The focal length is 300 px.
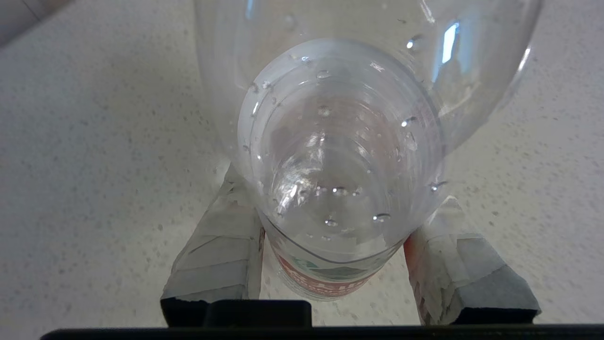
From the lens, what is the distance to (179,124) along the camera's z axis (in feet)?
0.787

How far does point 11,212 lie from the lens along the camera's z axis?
0.203 metres

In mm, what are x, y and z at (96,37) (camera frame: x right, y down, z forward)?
(-187, -120, 268)

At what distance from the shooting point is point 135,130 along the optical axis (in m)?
0.235

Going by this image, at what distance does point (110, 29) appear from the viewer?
0.893ft

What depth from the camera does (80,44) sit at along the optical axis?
26.4cm

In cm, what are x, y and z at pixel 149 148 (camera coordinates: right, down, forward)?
(-11.9, -1.7, 23.0)

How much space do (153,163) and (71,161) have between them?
0.196 ft

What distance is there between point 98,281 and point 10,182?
0.100 metres

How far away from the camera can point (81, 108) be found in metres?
0.239

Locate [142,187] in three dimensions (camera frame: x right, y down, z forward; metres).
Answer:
(-0.118, 0.012, 0.218)

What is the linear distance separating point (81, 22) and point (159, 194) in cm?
19.1

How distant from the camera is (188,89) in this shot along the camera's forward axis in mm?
253

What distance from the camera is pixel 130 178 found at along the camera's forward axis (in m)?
0.219

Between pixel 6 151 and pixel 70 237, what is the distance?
0.088m

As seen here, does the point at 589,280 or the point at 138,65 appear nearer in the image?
the point at 589,280

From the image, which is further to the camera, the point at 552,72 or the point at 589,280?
the point at 552,72

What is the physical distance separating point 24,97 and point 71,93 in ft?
0.113

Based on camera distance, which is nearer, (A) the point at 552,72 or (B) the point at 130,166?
(B) the point at 130,166

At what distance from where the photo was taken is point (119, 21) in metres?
0.277

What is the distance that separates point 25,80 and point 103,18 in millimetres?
85
